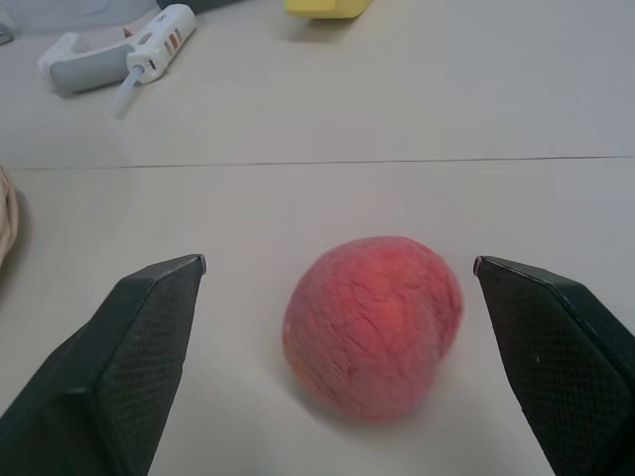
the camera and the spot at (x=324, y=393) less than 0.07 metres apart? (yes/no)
no
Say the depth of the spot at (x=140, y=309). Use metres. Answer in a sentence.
The estimated depth of the spot at (x=140, y=309) from the camera is 0.065 metres.
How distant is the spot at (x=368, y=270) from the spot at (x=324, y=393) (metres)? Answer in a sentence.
distance from the spot at (x=324, y=393) to the spot at (x=368, y=270) is roughly 0.042 metres
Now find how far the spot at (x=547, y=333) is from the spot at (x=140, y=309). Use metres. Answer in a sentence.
The direct distance between the spot at (x=140, y=309) and the spot at (x=547, y=333) works out to 0.072 metres.
